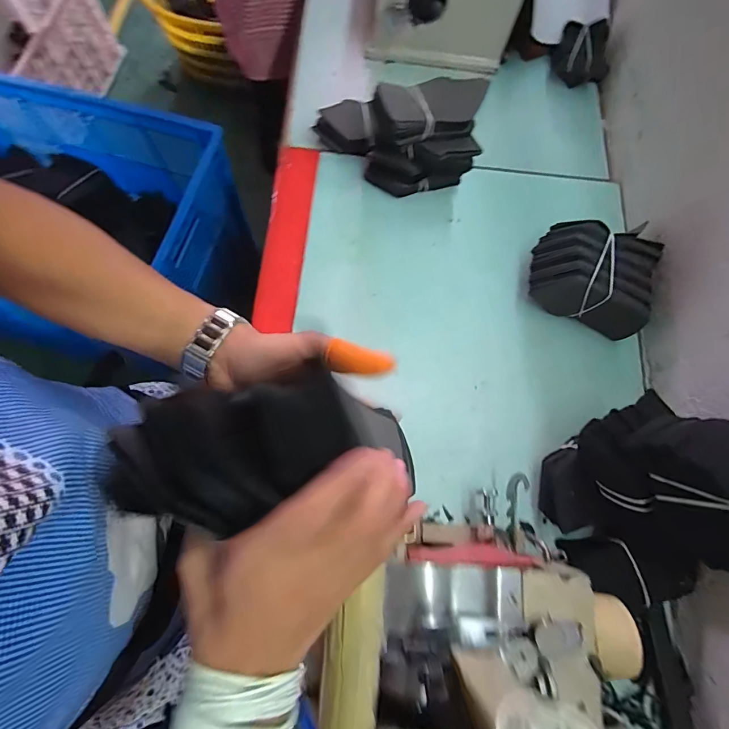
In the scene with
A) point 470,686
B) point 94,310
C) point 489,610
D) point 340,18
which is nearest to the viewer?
point 470,686

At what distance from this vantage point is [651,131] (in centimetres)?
62.0

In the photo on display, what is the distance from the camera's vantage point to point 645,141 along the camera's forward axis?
24.79 inches

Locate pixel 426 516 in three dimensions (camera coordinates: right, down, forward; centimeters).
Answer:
(7.5, 18.3, 48.4)

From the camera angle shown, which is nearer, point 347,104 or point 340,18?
point 347,104

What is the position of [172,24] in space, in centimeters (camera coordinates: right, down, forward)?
(-66.5, -117.4, 138.7)

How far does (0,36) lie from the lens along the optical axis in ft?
4.82

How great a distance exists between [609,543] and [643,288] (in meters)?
0.31

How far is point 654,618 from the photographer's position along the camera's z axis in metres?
0.48

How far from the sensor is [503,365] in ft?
1.80

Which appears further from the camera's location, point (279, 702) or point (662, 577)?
point (662, 577)

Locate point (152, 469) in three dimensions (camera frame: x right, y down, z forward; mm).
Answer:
(-116, 58, 220)

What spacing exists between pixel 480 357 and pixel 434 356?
64 millimetres

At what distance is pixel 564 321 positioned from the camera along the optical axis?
0.56 metres

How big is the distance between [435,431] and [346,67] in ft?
2.04

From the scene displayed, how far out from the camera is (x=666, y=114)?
1.955 feet

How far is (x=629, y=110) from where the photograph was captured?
0.64 meters

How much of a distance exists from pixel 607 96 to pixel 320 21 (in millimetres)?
522

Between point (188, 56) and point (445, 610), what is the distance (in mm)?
1945

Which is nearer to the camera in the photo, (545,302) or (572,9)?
(545,302)

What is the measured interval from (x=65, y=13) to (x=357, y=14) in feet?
4.57

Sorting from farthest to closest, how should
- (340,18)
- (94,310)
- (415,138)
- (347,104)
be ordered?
(340,18) → (347,104) → (415,138) → (94,310)

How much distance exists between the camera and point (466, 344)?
1.827 ft
